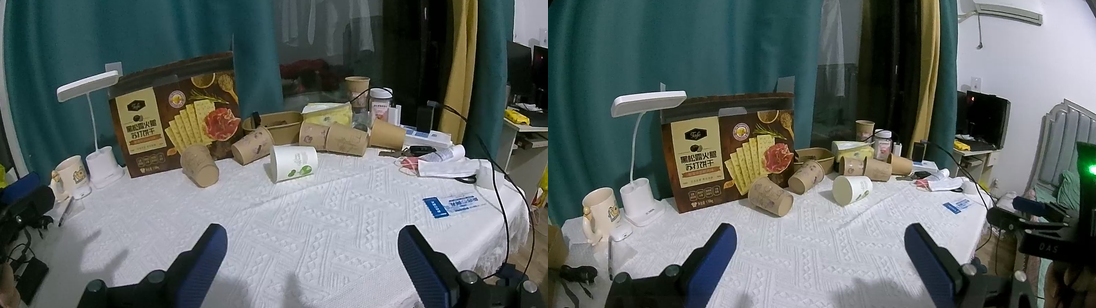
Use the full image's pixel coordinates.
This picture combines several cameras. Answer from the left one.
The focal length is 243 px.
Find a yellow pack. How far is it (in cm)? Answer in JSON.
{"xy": [329, 114], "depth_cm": 59.5}
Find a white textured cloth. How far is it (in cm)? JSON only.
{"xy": [327, 210], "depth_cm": 38.7}
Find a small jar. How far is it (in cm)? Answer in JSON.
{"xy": [381, 104], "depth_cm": 65.2}
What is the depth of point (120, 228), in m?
0.34
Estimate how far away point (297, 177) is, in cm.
48.2
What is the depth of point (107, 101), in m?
0.50
